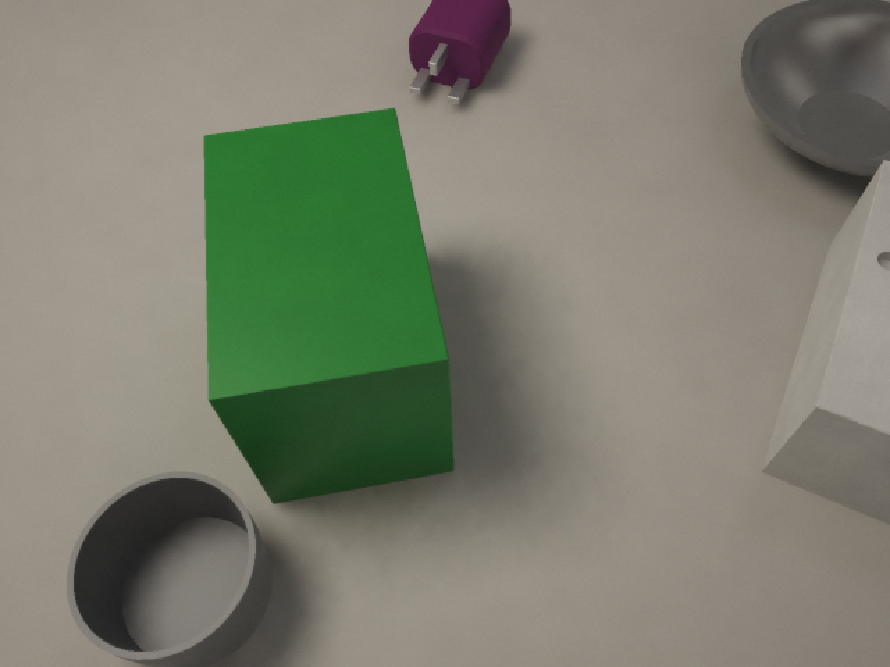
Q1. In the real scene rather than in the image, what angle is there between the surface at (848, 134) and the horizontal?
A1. 0 deg

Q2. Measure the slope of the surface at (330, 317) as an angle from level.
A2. 0 deg

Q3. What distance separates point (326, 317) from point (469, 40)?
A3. 21.9cm

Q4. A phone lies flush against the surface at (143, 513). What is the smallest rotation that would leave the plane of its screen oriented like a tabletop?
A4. 86 deg

